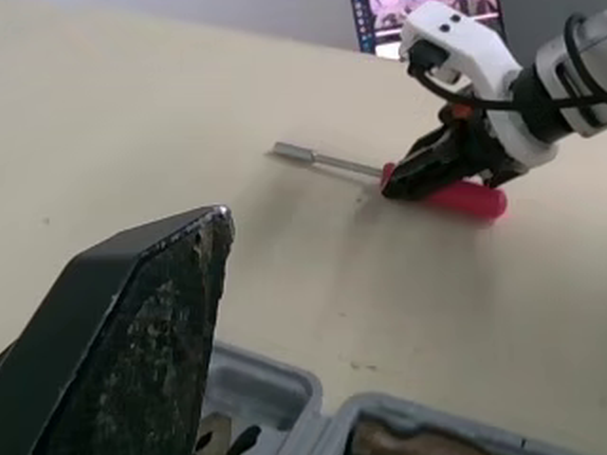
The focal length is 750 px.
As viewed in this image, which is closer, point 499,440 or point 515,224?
point 499,440

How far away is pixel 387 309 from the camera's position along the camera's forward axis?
1.273 ft

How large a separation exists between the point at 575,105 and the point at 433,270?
0.120 m

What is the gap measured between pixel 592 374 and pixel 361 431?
123 millimetres

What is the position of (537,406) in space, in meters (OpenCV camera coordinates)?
(0.104, 0.079, 0.327)

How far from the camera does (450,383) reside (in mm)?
340

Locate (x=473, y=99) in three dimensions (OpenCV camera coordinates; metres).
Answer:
(0.098, -0.073, 0.417)

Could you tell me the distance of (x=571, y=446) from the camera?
30.7cm

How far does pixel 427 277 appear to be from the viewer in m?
0.412

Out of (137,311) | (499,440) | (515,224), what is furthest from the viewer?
(515,224)

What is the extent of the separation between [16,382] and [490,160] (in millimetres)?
401

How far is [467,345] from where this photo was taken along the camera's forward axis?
1.193 feet

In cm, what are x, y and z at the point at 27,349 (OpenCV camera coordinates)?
(-2.3, 1.0, 7.0)

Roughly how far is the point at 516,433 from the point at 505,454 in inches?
1.22

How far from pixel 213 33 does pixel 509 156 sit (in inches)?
17.25

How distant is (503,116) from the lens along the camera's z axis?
0.418 meters

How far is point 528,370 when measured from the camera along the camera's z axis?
346 mm

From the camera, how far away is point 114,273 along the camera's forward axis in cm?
7.7

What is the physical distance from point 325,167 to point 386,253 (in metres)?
0.112

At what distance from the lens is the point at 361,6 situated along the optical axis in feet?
3.170

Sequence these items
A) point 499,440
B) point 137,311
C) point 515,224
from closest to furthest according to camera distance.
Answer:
point 137,311, point 499,440, point 515,224

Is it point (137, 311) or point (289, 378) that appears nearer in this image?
point (137, 311)
